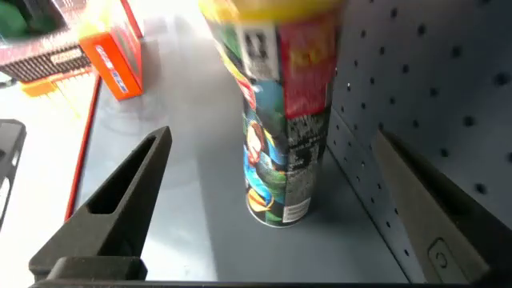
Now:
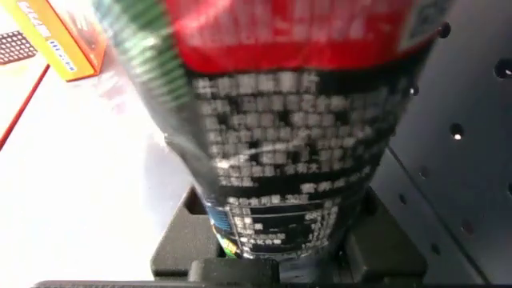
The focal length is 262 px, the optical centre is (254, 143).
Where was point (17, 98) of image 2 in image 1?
[82, 115]
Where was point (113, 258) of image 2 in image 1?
[189, 216]
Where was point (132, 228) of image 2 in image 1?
[197, 198]
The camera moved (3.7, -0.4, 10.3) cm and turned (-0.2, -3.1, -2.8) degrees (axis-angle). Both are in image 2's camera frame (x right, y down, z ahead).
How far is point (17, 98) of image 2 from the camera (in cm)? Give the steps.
Match in image 1: (82, 115)
Lens distortion: small
With the camera's turn undone = (82, 115) rotated by (0.2, 3.1, 2.8) degrees = (103, 107)
Shift in x = 103 - 17 = 86 px
Pixels from centre = 103 - 254 = -151 px
Depth = (focal length * move right - pixels from centre * move ahead) / shift = (262 * 3.7 - (-151) * 10.3) / 86 = (969.4 - (-1555.3)) / 86 = 2524.7 / 86 = 29.4 cm
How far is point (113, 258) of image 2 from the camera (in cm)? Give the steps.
Match in image 1: (189, 216)
Lens distortion: small
With the camera's turn undone = (189, 216) rotated by (0.2, 3.1, 2.8) degrees = (201, 211)
Shift in x = 201 - 113 = 88 px
Pixels from centre = 201 - 254 = -53 px
Depth = (focal length * move right - pixels from centre * move ahead) / shift = (262 * 3.7 - (-53) * 10.3) / 88 = (969.4 - (-545.9)) / 88 = 1515.3 / 88 = 17.2 cm
